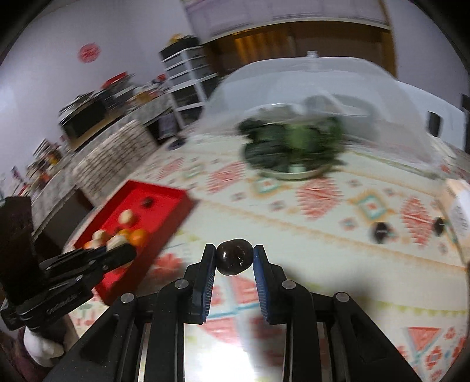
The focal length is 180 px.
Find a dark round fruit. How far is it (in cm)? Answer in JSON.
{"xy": [234, 255], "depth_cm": 11.6}
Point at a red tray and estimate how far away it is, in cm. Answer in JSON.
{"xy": [162, 228], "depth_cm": 26.5}
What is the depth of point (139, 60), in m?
1.343
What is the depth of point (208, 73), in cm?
125.3
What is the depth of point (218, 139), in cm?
49.7
